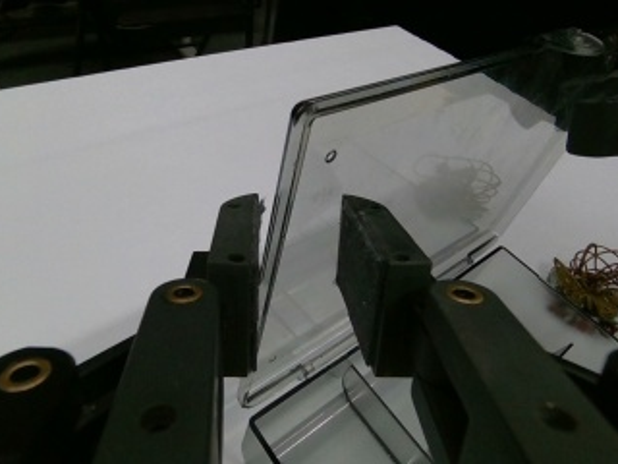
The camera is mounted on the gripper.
The 3D distance between the surface at (116, 327) and the surface at (518, 339) comes to 20.3 centimetres.
The distance from the camera to the surface at (518, 339) is 6.0 centimetres.
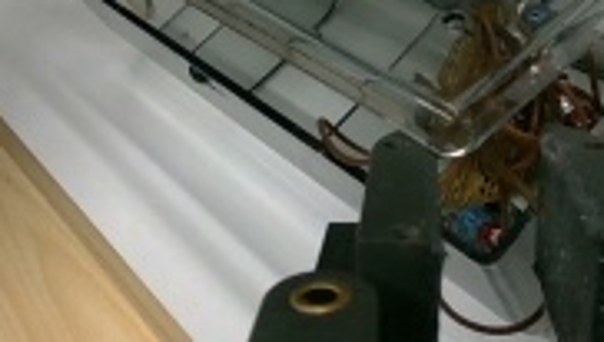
The 3D distance between the surface at (34, 244) and the surface at (74, 237) comes to 1.7 centimetres.
The distance from the camera to the surface at (111, 94) is 25.9 centimetres.
